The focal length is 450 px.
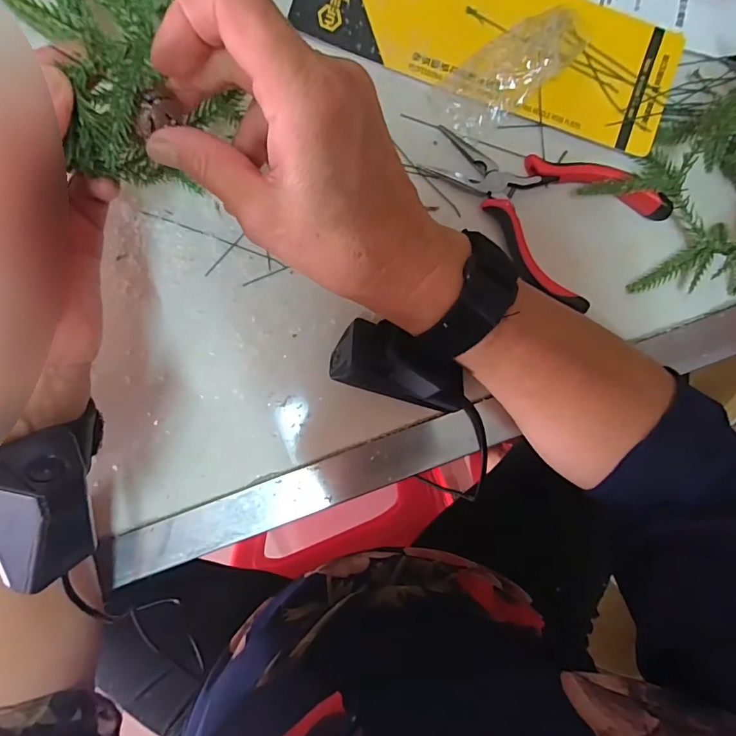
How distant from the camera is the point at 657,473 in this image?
0.25 m

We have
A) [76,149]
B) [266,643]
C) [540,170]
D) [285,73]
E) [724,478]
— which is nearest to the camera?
[285,73]

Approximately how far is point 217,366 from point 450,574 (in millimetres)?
258

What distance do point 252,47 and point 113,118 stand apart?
6.6 centimetres

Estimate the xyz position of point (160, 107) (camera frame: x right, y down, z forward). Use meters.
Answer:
(-0.083, -0.105, 0.182)

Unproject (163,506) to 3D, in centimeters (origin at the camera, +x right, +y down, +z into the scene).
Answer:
(-12.0, 8.1, 26.5)

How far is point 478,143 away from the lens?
0.871ft

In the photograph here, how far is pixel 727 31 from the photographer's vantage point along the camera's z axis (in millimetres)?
268

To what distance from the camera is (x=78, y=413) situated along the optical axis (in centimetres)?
20.6

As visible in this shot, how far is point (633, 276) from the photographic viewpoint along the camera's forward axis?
0.900ft

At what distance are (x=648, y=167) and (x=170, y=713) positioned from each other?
0.61 meters

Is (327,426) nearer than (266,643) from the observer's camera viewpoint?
Yes

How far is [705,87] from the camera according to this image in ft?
0.88

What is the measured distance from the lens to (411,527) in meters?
0.60

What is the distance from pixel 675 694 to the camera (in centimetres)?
18.6

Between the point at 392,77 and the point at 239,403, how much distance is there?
21.0 centimetres

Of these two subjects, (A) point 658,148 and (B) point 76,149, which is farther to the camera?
(A) point 658,148

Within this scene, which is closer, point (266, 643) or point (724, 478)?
point (724, 478)

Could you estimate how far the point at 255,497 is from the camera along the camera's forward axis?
0.27m

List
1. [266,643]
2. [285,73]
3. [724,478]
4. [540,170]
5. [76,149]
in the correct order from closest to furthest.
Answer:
[285,73] < [76,149] < [724,478] < [540,170] < [266,643]

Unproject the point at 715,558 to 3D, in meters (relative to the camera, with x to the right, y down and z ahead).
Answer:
(0.171, 0.094, 0.223)

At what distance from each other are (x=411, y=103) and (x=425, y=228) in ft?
0.40

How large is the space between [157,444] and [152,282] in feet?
0.31
